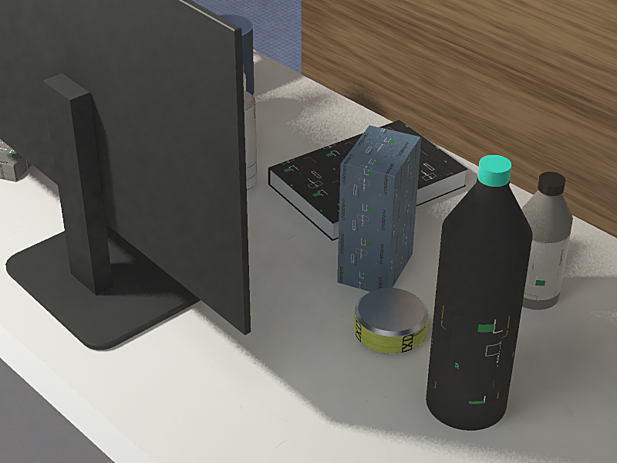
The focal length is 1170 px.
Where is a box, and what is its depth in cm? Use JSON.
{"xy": [377, 208], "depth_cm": 135.0}
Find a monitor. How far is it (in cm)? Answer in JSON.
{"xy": [129, 160], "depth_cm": 124.9}
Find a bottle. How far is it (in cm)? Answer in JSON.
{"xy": [547, 241], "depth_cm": 134.1}
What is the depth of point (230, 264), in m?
1.172
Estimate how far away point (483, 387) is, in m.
1.208
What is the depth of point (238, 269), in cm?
116.3
